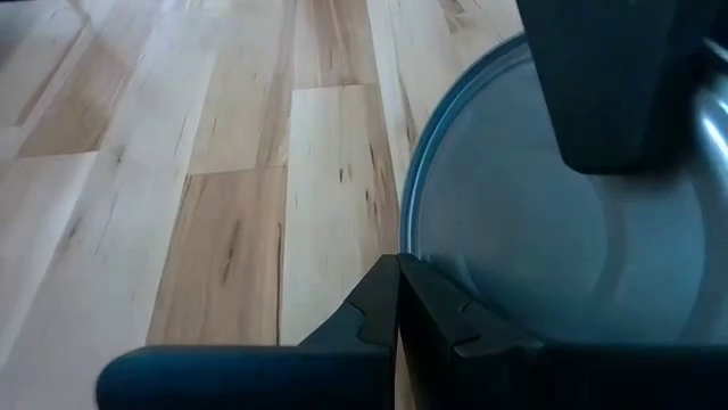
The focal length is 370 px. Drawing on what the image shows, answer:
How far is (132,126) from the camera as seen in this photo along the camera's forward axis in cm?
17.5

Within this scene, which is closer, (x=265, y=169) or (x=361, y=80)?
(x=265, y=169)

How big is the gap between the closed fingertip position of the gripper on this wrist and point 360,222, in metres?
0.036

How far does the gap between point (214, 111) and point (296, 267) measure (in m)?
0.097

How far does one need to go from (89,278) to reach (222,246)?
48 mm

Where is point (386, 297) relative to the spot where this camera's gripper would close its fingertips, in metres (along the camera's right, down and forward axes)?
(-0.006, -0.001, -0.034)

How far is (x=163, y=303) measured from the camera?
0.126 m

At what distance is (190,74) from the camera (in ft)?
0.642

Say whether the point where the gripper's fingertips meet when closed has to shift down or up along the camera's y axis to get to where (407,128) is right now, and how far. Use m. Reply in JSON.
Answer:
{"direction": "up", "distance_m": 0.056}

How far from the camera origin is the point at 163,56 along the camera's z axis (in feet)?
0.676

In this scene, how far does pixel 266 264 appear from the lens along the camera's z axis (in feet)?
0.434

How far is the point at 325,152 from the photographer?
0.161 metres

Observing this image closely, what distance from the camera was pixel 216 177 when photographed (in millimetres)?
156

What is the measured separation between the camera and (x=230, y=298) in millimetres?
126

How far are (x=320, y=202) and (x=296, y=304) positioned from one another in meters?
0.042

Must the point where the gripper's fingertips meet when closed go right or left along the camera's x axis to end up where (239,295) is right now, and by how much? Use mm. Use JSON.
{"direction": "left", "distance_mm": 54}

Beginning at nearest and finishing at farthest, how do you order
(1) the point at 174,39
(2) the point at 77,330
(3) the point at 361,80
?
(2) the point at 77,330
(3) the point at 361,80
(1) the point at 174,39

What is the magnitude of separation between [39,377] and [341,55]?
0.184m

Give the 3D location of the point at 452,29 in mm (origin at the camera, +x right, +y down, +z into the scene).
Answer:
(49, -103, 210)

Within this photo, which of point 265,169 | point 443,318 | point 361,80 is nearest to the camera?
point 443,318

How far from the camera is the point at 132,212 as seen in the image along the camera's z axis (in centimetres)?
14.7

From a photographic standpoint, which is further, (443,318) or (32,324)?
(32,324)

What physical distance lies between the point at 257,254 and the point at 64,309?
2.66 inches

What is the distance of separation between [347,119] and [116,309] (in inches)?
4.64

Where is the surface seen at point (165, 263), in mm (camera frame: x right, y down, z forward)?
(-74, 20, 134)

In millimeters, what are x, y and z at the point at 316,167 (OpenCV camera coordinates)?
(-21, -17, 156)

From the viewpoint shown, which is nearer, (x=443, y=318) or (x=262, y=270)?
(x=443, y=318)
